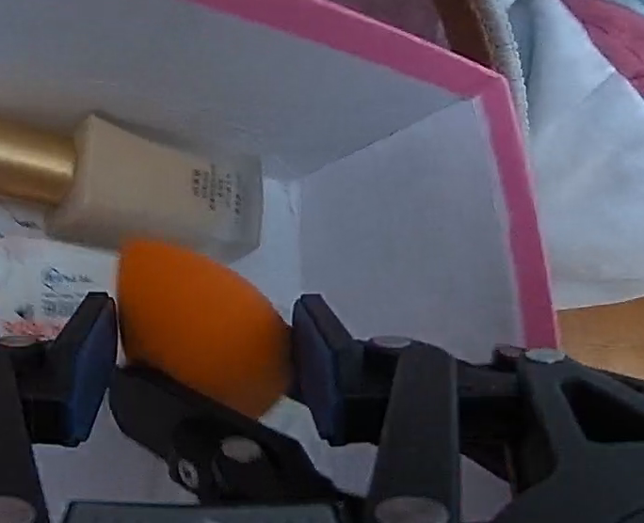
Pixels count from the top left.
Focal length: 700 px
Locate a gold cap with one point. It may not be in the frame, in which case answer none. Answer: <1, 154>
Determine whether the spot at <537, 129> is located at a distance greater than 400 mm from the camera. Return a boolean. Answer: False
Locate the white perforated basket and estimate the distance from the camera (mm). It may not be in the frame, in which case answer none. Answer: none
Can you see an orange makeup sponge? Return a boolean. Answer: True
